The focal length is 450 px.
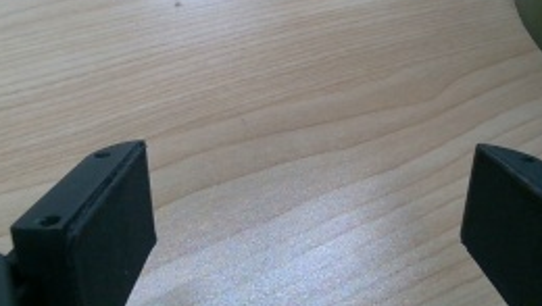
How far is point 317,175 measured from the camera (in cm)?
15.4

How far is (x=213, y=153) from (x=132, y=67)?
0.169ft

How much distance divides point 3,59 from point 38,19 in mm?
24

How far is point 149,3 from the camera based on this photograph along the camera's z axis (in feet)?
0.659

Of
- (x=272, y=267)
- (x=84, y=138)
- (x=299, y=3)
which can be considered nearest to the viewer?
(x=272, y=267)

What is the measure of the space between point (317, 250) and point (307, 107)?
0.191 feet

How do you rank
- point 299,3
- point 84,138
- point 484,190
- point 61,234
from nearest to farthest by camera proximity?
point 61,234, point 484,190, point 84,138, point 299,3

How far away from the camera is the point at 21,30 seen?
0.614ft

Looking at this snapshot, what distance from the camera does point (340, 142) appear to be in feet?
0.535

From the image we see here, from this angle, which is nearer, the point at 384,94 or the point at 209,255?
the point at 209,255

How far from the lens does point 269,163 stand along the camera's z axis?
15.6 centimetres

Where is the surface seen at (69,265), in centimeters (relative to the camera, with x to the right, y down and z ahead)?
(-3.1, 1.8, 7.0)

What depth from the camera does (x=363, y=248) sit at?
140 millimetres

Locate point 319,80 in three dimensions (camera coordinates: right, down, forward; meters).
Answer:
(0.019, -0.028, 0.180)

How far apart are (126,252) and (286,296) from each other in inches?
2.18

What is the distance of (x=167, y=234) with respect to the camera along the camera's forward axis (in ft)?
0.457

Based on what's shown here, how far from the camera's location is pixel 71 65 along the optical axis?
0.178 meters

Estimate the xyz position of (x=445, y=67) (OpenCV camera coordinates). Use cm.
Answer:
(7.2, -3.5, 18.8)

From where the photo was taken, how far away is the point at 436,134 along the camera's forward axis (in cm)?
16.8

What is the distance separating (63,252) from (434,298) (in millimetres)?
106

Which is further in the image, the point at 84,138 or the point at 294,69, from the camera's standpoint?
the point at 294,69

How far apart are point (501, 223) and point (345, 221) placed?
0.058m
